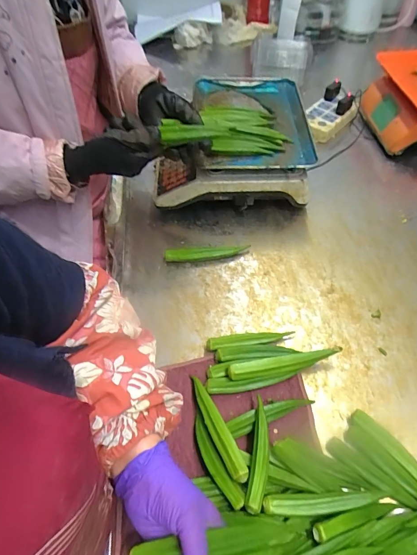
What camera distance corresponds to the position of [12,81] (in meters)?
0.462

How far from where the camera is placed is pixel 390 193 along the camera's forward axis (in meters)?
0.697

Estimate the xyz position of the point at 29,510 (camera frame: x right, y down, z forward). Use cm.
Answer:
(-9.9, 13.0, 17.4)

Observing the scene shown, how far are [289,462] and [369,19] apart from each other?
1.682m

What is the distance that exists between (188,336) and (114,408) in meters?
0.236

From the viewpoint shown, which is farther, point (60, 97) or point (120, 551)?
point (60, 97)

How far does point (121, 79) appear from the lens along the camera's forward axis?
1.985 ft

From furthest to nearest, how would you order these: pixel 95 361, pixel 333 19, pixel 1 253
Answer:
pixel 333 19, pixel 95 361, pixel 1 253

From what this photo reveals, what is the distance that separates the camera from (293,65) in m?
0.948

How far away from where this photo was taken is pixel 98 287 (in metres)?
0.358

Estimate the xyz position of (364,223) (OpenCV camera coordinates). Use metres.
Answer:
(0.312, -0.104, 0.629)

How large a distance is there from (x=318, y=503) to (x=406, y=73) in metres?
0.916

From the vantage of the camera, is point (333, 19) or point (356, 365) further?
point (333, 19)

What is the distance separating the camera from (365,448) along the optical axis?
38.8 cm

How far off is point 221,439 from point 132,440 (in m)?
0.134

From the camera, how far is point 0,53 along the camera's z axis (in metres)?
0.437

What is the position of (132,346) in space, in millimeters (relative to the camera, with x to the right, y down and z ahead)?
(-79, 76, 344)

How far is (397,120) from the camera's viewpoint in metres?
0.761

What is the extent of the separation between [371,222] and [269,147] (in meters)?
0.248

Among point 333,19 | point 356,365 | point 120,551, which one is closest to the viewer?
point 120,551

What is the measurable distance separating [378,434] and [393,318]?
209mm

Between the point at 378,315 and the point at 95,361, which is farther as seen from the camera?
the point at 378,315

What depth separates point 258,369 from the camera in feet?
1.456
